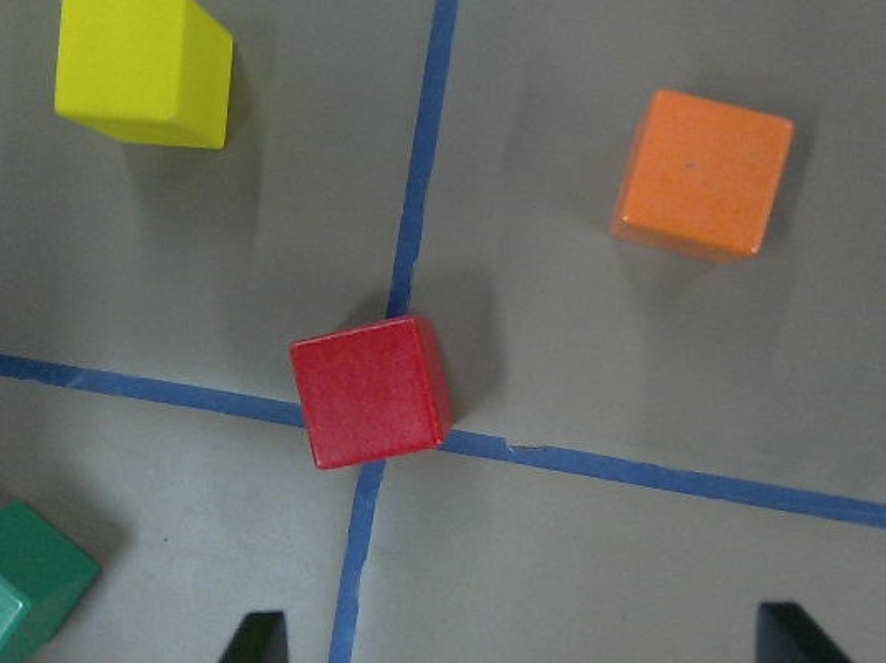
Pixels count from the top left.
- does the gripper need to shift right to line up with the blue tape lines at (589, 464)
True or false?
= true
